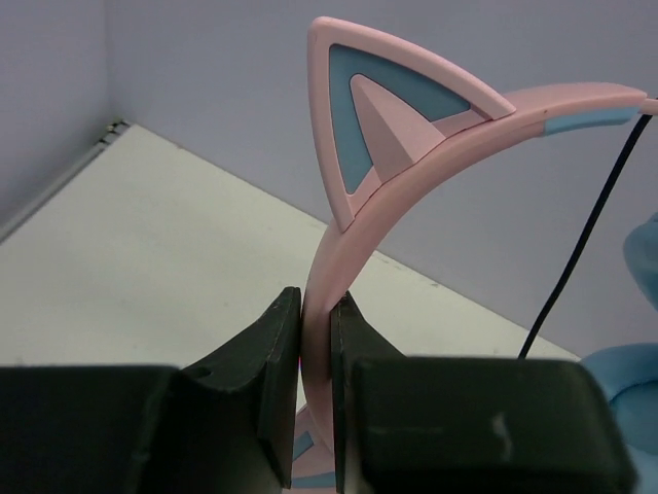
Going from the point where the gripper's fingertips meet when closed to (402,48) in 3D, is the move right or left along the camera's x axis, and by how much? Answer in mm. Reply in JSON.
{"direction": "right", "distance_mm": 23}

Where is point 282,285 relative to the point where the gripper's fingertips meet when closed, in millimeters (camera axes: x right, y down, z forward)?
(-78, 39, 533)

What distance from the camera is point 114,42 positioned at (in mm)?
624

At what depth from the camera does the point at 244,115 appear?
2.157 feet

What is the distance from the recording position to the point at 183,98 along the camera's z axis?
666 millimetres

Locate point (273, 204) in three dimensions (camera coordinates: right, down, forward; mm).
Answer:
(-110, -92, 769)

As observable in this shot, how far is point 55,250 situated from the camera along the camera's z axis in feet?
1.845

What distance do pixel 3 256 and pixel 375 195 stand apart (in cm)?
61.8

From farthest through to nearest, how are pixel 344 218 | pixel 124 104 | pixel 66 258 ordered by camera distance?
pixel 124 104 → pixel 66 258 → pixel 344 218

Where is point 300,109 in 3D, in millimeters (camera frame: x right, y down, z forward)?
(-48, -221, 620)

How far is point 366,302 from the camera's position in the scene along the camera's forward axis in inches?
28.94

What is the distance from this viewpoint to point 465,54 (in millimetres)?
496

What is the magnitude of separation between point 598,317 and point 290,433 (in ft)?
2.716

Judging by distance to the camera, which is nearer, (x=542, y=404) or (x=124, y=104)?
(x=542, y=404)

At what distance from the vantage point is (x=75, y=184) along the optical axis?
62.7cm

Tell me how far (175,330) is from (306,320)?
1.657 feet

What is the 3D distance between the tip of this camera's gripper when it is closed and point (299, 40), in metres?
0.500

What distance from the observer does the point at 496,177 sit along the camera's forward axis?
608 millimetres

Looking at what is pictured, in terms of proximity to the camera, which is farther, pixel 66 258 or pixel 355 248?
pixel 66 258

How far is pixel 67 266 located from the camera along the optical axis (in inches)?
21.97

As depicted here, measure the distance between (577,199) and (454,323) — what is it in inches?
12.66

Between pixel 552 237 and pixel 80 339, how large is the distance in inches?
28.23

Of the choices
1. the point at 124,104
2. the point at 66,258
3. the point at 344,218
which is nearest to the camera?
the point at 344,218

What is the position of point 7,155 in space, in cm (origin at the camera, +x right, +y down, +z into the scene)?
(-44.2, -13.2, 54.2)

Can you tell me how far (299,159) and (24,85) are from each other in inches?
15.27

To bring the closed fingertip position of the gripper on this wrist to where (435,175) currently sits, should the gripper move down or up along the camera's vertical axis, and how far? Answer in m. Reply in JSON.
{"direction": "up", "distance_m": 0.037}

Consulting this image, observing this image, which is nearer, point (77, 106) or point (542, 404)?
point (542, 404)
